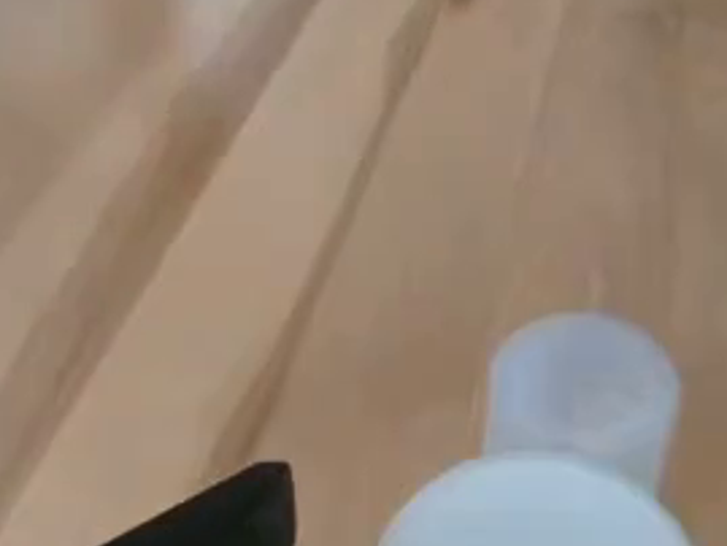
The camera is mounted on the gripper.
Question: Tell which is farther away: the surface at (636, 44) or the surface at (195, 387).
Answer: The surface at (636, 44) is deeper.

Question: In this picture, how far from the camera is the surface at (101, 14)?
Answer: It's about 35.3 centimetres away.

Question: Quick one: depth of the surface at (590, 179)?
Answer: It's about 26.7 centimetres away.

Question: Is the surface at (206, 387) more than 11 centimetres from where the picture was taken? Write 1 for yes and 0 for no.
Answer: 1

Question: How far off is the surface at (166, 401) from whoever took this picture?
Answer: Roughly 21.8 centimetres.

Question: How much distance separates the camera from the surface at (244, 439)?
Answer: Maybe 20.8 centimetres.

